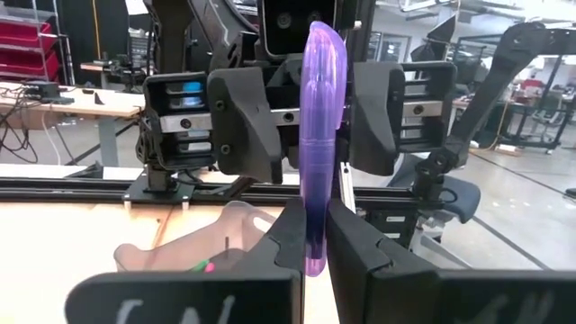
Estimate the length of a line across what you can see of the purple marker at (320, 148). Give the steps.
True size: about 1.2 cm
Endpoints: (299, 147), (334, 150)
Size in pixels = sqrt((334 - 299)^2 + (150 - 147)^2) = 35 px
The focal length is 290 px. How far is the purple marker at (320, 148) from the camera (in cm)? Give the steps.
Depth = focal length * true size / size in pixels = 290 * 1.2 / 35 = 9.9 cm
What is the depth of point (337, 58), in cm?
9.3
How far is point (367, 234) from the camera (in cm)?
7.6
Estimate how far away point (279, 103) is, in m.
0.181
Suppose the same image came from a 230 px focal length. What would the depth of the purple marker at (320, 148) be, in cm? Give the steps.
Depth = focal length * true size / size in pixels = 230 * 1.2 / 35 = 7.9 cm
